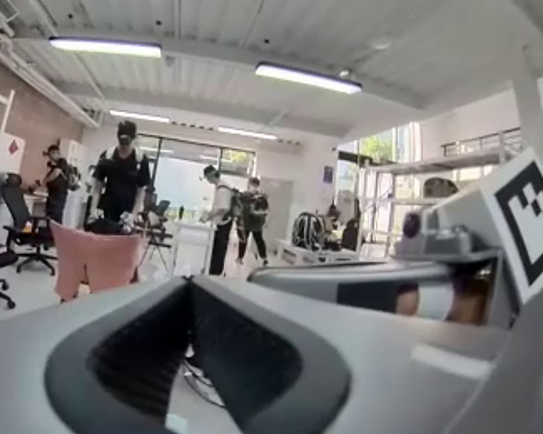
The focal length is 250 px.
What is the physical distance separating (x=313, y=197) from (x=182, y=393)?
4846 millimetres

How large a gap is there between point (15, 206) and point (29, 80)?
78.70 inches

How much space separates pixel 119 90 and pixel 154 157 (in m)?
1.404

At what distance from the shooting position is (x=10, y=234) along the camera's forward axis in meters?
1.399

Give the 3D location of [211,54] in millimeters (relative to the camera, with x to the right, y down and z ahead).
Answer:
(-534, -1686, 2228)

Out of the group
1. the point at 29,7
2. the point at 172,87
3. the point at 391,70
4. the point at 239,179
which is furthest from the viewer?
the point at 239,179

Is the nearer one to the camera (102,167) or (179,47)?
(102,167)

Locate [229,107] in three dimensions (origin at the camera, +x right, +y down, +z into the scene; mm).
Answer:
(-655, -1904, 4127)

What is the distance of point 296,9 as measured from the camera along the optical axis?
5.860 feet

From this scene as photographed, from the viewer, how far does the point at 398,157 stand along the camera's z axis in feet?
26.175

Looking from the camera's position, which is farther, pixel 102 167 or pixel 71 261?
pixel 102 167

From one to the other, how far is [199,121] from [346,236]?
307.4 cm

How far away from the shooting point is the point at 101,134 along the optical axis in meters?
3.956

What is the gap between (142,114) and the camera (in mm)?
3862

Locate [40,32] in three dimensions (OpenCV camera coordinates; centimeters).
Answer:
(-243.7, -201.6, 149.5)

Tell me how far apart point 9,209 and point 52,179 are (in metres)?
1.094

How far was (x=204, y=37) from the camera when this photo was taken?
2.164 meters

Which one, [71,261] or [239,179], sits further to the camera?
[239,179]

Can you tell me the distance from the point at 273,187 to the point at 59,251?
436.3cm

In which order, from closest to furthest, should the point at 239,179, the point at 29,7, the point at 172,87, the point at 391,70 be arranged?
the point at 29,7, the point at 391,70, the point at 172,87, the point at 239,179

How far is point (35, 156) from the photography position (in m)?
2.928

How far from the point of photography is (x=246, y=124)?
4415 mm

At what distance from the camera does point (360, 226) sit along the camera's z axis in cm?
381.4
